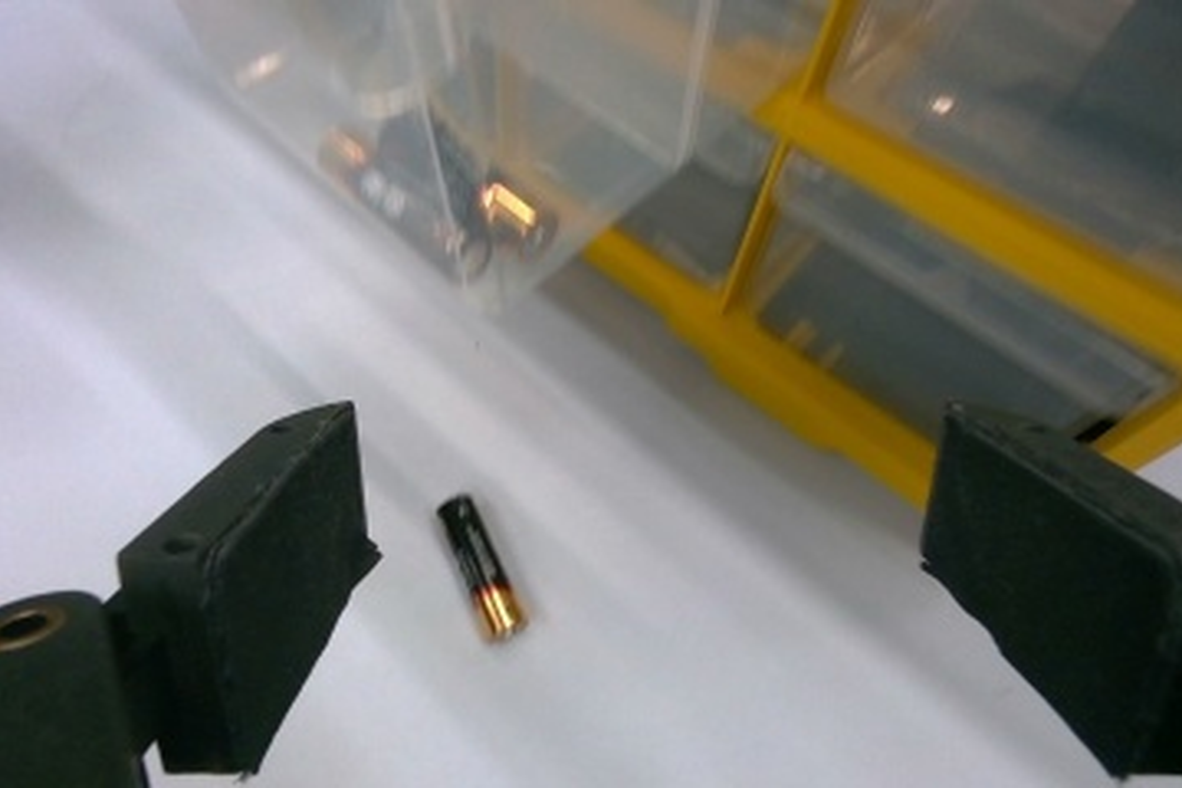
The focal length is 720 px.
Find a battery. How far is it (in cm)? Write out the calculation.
Location: (490, 586)
Endpoints: (449, 499), (510, 634)
Apparent size = √((510 − 449)² + (634 − 499)²) = 148 px
Actual size ≈ 5.0 cm
Distance from the camera = focal length × actual size / apparent size = 720 × 5.0 / 148 = 24.3 cm
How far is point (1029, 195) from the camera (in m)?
0.176
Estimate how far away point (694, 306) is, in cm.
28.1
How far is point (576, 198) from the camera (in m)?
0.162
